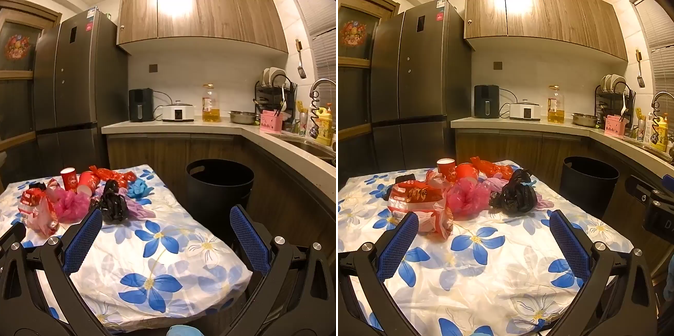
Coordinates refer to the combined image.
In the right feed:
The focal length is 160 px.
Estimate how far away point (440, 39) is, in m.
0.752
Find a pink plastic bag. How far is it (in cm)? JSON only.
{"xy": [467, 198], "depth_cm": 32.0}
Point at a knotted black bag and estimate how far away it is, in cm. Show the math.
Position in the image: (516, 194)
Edge pixels: (505, 184), (532, 208)
Apparent size = √((532 − 505)² + (208 − 184)²) = 36 px
Real size ≈ 8.3 cm
Distance from the camera = focal length × real size / apparent size = 160 × 8.3 / 36 = 36.9 cm
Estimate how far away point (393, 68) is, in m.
0.868
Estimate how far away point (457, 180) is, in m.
0.457
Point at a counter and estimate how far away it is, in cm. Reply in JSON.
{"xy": [525, 124], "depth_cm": 98.1}
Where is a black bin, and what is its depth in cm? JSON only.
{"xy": [589, 182], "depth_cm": 39.6}
